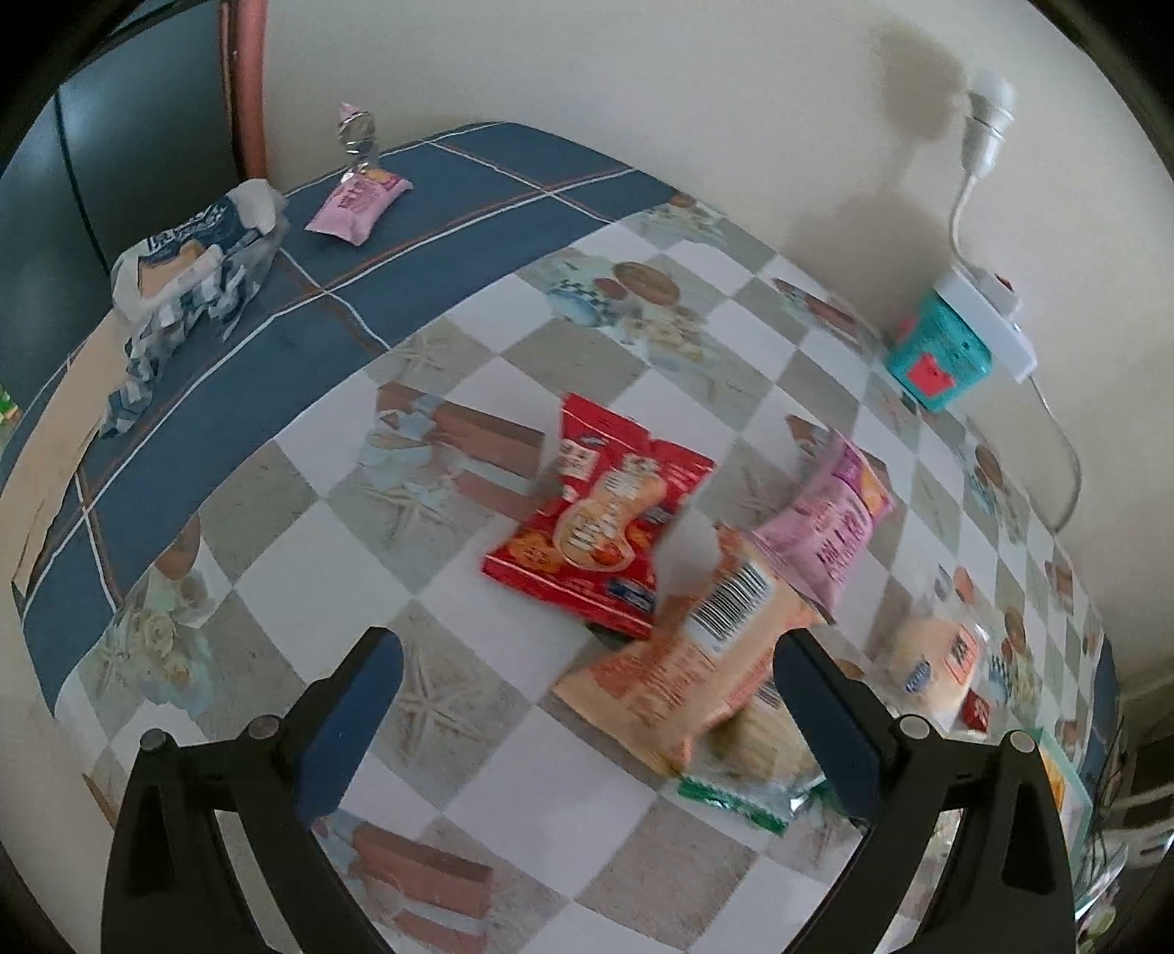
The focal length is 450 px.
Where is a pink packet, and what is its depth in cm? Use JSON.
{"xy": [352, 210], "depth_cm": 24.3}
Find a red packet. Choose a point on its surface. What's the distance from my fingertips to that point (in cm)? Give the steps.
Where the fingertips would meet: at (583, 622), depth: about 13.1 cm
Red packet: at (580, 555), depth: about 17.1 cm
Forward = object depth - fingertip depth = 17.1 - 13.1 = 4.0 cm
Right of the fingertips: about -0.1 cm
Down from the fingertips: about -1.6 cm
Straight-line distance = sqrt(forward^2 + right^2 + down^2) = sqrt(4.0^2 + (-0.1)^2 + (-1.6)^2) = 4.3 cm
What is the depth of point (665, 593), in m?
0.202
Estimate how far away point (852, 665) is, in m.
0.204
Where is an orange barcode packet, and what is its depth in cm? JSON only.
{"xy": [666, 690], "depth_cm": 14.9}
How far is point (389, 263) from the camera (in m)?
0.260
